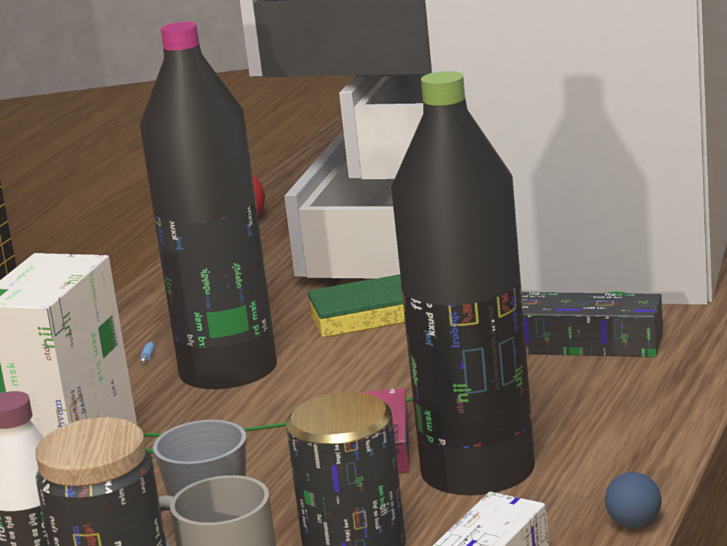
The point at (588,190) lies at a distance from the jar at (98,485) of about 0.6 m.
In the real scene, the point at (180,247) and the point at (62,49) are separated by 3.5 m, point to point.
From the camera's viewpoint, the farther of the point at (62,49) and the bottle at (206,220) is the point at (62,49).
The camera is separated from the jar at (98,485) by 1.2 m.
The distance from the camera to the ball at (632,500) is 1.3 m.
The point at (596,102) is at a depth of 1.6 m.
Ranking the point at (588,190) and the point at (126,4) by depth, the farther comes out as the point at (126,4).
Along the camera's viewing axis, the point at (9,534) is 1.2 m out.
